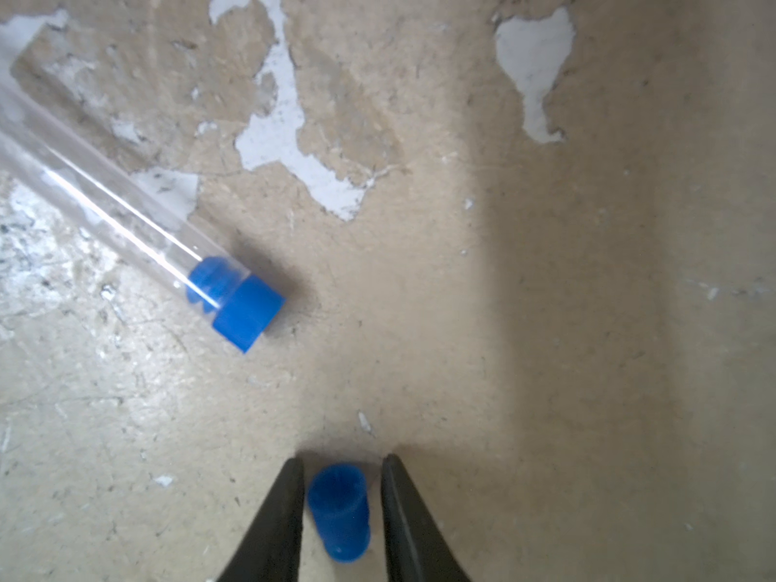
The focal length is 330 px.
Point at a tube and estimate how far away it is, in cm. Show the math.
Position in the image: (83, 188)
Opposite edges: (45, 198), (87, 143)
Span in the image = √((87 − 45)² + (198 − 143)²) = 69 px
Actual span ≈ 1.6 cm
Depth = focal length × actual span / span in the image = 330 × 1.6 / 69 = 7.7 cm
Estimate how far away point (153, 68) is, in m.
0.08
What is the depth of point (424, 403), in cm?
9.7
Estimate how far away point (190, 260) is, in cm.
8.1
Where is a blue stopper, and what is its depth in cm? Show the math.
Position in the image: (338, 502)
Opposite edges: (312, 516), (368, 511)
Span in the image = √((368 − 312)² + (516 − 511)²) = 56 px
Actual span ≈ 1.6 cm
Depth = focal length × actual span / span in the image = 330 × 1.6 / 56 = 9.4 cm
